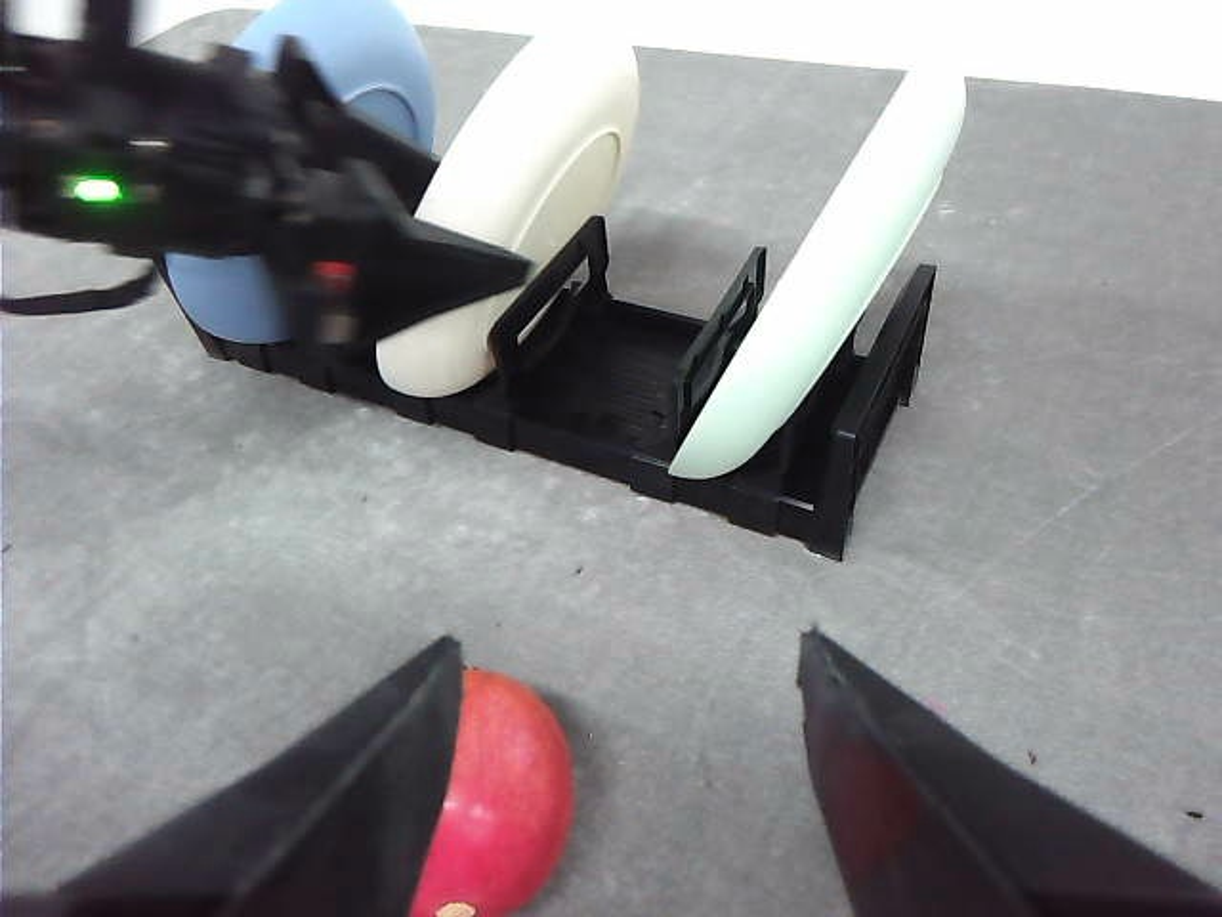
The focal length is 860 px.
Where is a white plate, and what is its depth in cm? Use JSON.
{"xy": [871, 214], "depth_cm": 26.6}
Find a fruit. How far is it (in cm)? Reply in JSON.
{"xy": [506, 810], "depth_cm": 26.4}
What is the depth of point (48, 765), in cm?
35.6
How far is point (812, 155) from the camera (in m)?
0.61
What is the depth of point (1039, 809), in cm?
7.9
